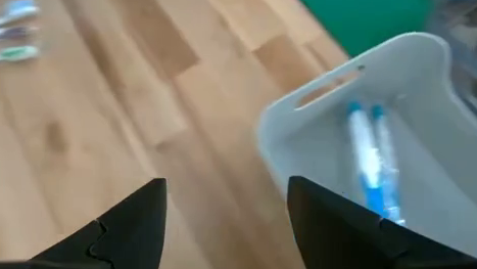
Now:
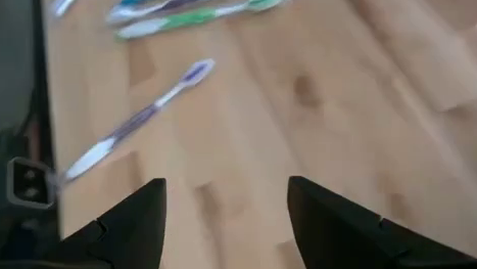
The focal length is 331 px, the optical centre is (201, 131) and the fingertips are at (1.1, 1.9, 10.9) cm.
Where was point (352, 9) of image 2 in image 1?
[95, 61]
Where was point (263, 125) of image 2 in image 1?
[18, 172]
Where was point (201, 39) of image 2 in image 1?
out of view
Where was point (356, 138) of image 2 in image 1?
[93, 176]
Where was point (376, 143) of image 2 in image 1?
[107, 178]
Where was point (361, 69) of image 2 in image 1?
[99, 114]
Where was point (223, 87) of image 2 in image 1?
out of view
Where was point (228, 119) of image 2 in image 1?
out of view
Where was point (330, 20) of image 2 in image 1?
[77, 72]
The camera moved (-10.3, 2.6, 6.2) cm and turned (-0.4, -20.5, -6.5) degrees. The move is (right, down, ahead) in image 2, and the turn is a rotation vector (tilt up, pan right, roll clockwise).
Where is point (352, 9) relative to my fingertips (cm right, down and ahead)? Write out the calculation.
In image 1: (95, 61)
Lens distortion: small
Corrected for the turn = (95, 61) rotated by (0.4, 20.5, 6.5) degrees = (225, 57)
Shift in x = 225 - 352 = -127 px
Pixels from centre = 225 - 201 = 24 px
Depth = (focal length × move right - pixels from centre × move ahead) / shift = (331 × (-10.3) - 24 × 6.2) / (-127) = (-3409.3 - 148.8) / (-127) = -3558.1 / (-127) = 28.0 cm
Right of the camera = (x - centre x) × depth / focal length = (352 - 201) × 28.0 / 331 = 12.8 cm
Down from the camera = (y - centre y) × depth / focal length = (9 - 131) × 28.0 / 331 = -10.3 cm
From the fingertips = (right, down, depth) - fingertips = (12.8, -10.3, 28.0) - (1.1, 1.9, 10.9) = (11.7, -12.2, 17.1) cm
Between the fingers? no
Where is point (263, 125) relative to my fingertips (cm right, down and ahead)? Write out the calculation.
In image 1: (18, 172)
Lens distortion: small
Corrected for the turn = (18, 172) rotated by (0.4, 20.5, 6.5) degrees = (149, 153)
Shift in x = 149 - 263 = -114 px
Pixels from centre = 149 - 201 = -52 px
Depth = (focal length × move right - pixels from centre × move ahead) / shift = (331 × (-10.3) - (-52) × 6.2) / (-114) = (-3409.3 - (-322.4)) / (-114) = -3086.9 / (-114) = 27.1 cm
Right of the camera = (x - centre x) × depth / focal length = (263 - 201) × 27.1 / 331 = 5.1 cm
Down from the camera = (y - centre y) × depth / focal length = (125 - 131) × 27.1 / 331 = -0.5 cm
From the fingertips = (right, down, depth) - fingertips = (5.1, -0.5, 27.1) - (1.1, 1.9, 10.9) = (4.0, -2.4, 16.2) cm
Between the fingers? no
